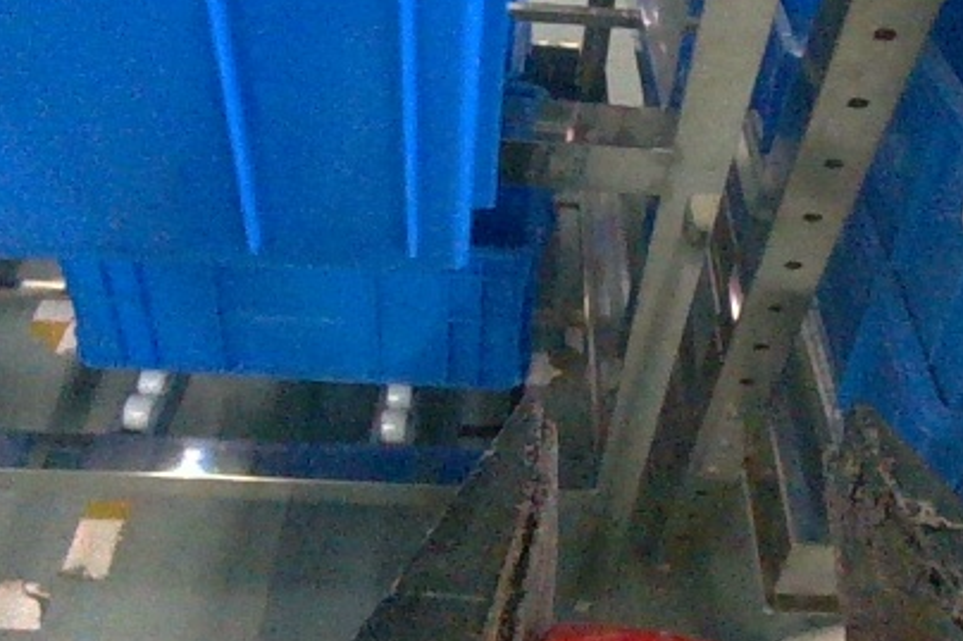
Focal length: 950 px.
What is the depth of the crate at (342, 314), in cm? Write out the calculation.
Physical size ≈ 43.1 cm
Edge pixels: (82, 357), (534, 284)
Apparent size = √((534 - 82)² + (357 - 284)²) = 458 px
Depth = focal length · physical size / apparent size = 950 · 43.1 / 458 = 89.4 cm
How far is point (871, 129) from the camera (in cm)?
58.8
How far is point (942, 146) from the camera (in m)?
0.64
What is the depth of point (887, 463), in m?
0.09
